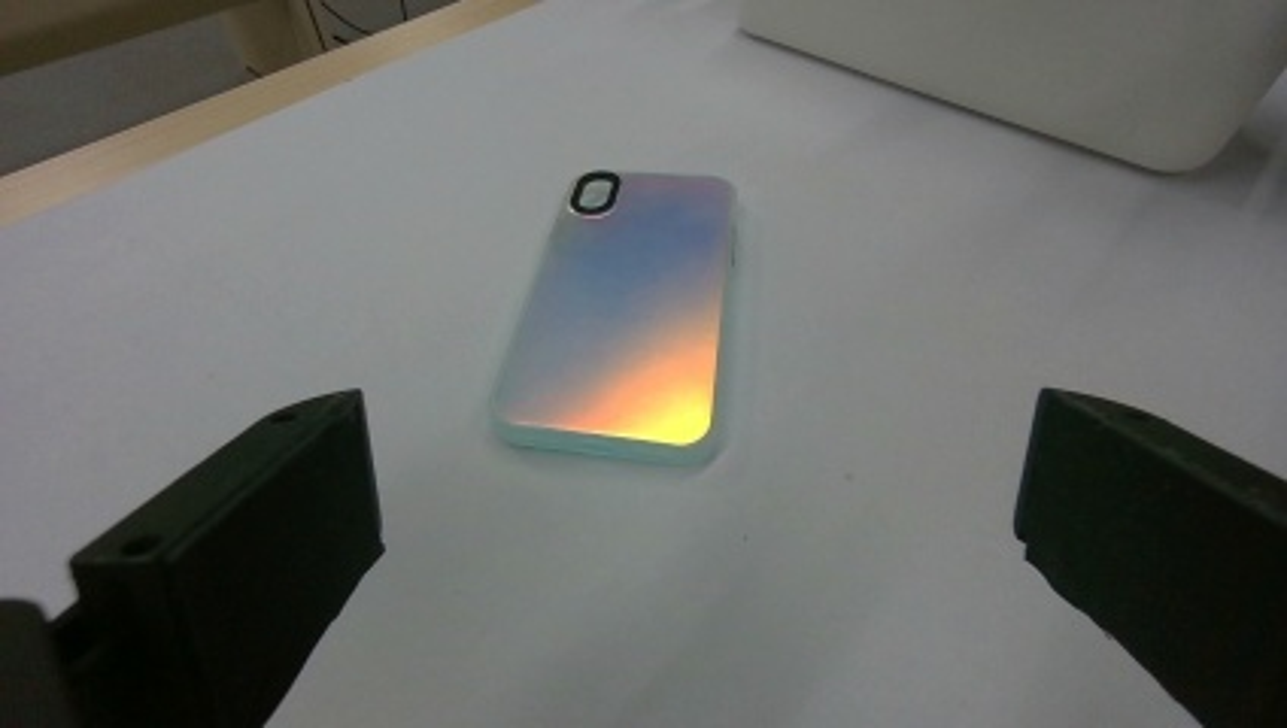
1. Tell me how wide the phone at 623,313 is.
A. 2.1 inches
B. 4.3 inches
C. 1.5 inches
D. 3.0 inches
D.
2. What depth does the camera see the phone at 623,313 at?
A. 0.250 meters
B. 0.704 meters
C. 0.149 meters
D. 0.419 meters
A.
